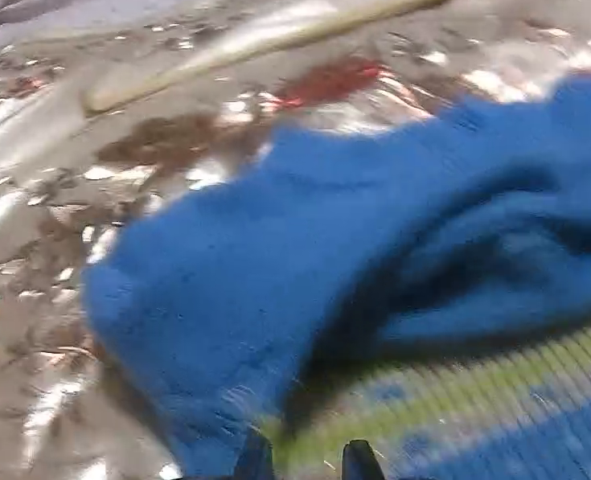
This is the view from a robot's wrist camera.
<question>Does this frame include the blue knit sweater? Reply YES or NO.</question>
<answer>YES</answer>
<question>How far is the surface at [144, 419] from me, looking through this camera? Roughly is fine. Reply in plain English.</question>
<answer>The surface at [144, 419] lies at roughly 210 millimeters from the camera.</answer>
